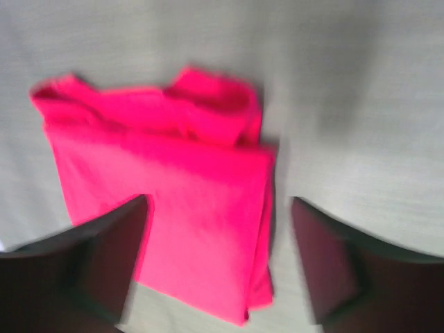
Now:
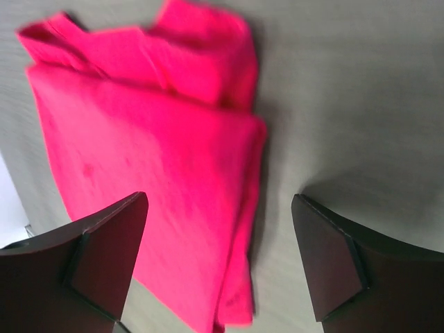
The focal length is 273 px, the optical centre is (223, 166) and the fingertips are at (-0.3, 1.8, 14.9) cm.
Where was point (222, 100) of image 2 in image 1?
[238, 141]
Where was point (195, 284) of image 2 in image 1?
[227, 282]
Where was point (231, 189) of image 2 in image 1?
[252, 204]
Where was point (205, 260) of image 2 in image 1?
[236, 260]
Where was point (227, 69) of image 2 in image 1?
[243, 121]
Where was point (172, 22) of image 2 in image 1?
[189, 86]
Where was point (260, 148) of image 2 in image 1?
[270, 171]
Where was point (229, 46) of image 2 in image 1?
[245, 108]
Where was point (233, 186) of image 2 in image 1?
[253, 202]
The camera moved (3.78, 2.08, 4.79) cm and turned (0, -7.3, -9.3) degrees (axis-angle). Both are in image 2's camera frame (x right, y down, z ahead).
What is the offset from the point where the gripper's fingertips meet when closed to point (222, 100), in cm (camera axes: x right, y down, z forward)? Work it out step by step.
Same point in image 1: (238, 141)
Lens distortion: small
With the camera's turn undone = (238, 141) rotated by (0, 7.3, 9.3) degrees = (277, 146)
Shift in x = 277 - 222 = 55 px
Pixels from centre = 277 - 223 = 54 px
Depth = (focal length * move right - pixels from centre * move ahead) / shift = (273 * 3.78 - 54 * 4.79) / 55 = (1031.94 - 258.66) / 55 = 773.28 / 55 = 14.1 cm
Right of the camera = (x - centre x) * depth / focal length = (222 - 223) * 14.1 / 273 = -0.1 cm
Down from the camera = (y - centre y) * depth / focal length = (100 - 166) * 14.1 / 273 = -3.4 cm
Offset = (right, down, depth) - fingertips = (-0.1, -3.4, 14.1) - (-0.3, 1.8, 14.9) = (0.2, -5.2, -0.8) cm
Between the fingers? no
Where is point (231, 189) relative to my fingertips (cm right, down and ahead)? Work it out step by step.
Same point in image 1: (252, 204)
Lens distortion: small
With the camera's turn undone = (252, 204) rotated by (0, 7.3, 9.3) degrees = (281, 212)
Shift in x = 281 - 231 = 50 px
Pixels from centre = 281 - 223 = 58 px
Depth = (focal length * move right - pixels from centre * move ahead) / shift = (273 * 3.78 - 58 * 4.79) / 50 = (1031.94 - 277.82) / 50 = 754.12 / 50 = 15.1 cm
Right of the camera = (x - centre x) * depth / focal length = (231 - 223) * 15.1 / 273 = 0.4 cm
Down from the camera = (y - centre y) * depth / focal length = (189 - 166) * 15.1 / 273 = 1.3 cm
Offset = (right, down, depth) - fingertips = (0.4, 1.3, 15.1) - (-0.3, 1.8, 14.9) = (0.7, -0.5, 0.2) cm
Between the fingers? yes
